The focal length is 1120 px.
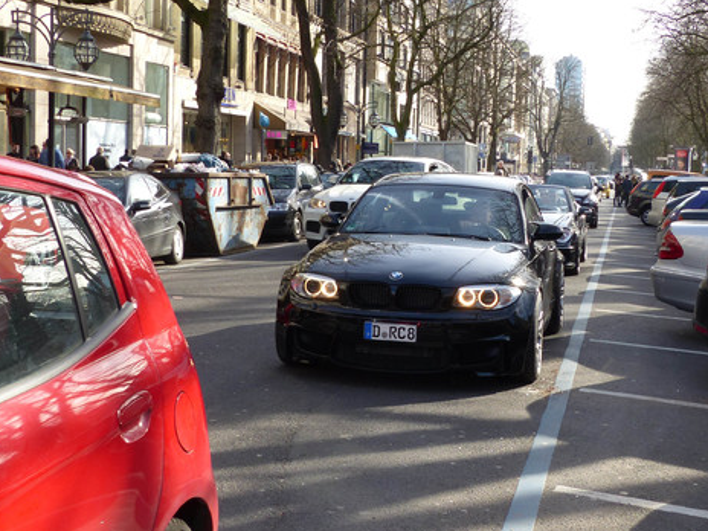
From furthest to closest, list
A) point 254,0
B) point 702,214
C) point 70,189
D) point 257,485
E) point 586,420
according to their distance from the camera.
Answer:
1. point 254,0
2. point 702,214
3. point 586,420
4. point 257,485
5. point 70,189

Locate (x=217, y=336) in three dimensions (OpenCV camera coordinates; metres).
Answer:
(-1.22, 0.63, 10.00)

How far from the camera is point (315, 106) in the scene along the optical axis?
36.2 metres

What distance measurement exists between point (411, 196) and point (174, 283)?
5.93m

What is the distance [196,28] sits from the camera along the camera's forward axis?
140 ft

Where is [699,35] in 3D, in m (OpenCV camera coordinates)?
(11.94, -7.94, 38.47)

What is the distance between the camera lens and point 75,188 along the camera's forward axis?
301 cm

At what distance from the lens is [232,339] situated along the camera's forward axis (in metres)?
9.83

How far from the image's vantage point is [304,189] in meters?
25.5

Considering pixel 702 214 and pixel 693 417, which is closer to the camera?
pixel 693 417

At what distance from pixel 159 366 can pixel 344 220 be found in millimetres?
6429

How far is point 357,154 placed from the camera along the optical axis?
70525 millimetres

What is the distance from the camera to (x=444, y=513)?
5.06 m

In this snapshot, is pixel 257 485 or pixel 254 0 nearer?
pixel 257 485

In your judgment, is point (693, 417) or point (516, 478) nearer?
point (516, 478)

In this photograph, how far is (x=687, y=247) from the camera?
37.0 ft

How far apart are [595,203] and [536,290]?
92.0 ft

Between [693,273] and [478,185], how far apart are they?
9.42ft

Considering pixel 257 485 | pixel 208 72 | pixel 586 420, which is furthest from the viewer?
pixel 208 72

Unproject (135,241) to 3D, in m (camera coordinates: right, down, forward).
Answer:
(-0.64, -0.07, 3.27)

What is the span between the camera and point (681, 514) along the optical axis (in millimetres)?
5190

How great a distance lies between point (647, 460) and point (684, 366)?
3619 millimetres

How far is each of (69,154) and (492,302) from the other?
20.4 m
